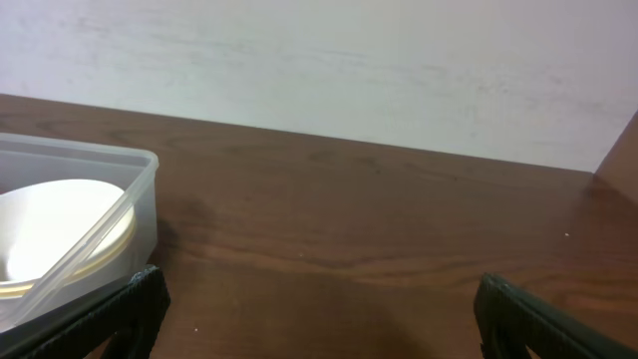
[request] By how much, and which way, is the container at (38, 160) off to the side of the gripper? A rough figure will do. Answer in a sentence.
[reply] The left/right gap between the gripper fingers and the container measures 25 cm to the left.
[request] What's the approach-axis offset to the container from the fingertips? A rough figure will do. Answer in a sentence.
[reply] Projected onto the approach axis, the distance from the fingertips to the container comes to 19 cm.
